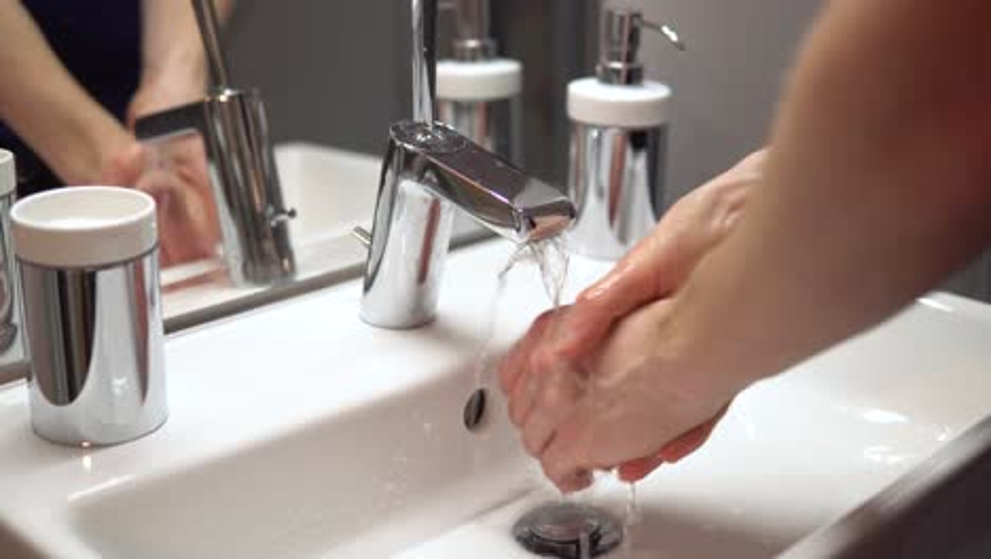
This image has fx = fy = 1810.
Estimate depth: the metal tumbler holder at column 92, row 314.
Roughly 80.2 centimeters
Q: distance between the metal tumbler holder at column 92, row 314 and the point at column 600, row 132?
Roughly 35.7 centimeters
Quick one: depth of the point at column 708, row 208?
Roughly 85.5 centimeters
